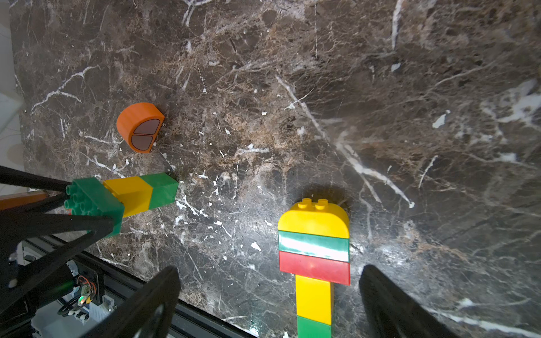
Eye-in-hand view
Q: What's the camera's distance to the stem at 313,298 in inches?
A: approximately 6.9 inches
Q: Which is at a greater distance from the camera, point 157,301 or point 350,61?
A: point 350,61
Q: Looking from the camera, how much further away is point 241,27 than point 438,229 in inches?
A: approximately 2.2 inches
Q: Looking at this photo, what's the depth of point 182,124 in inches?
A: approximately 10.3 inches
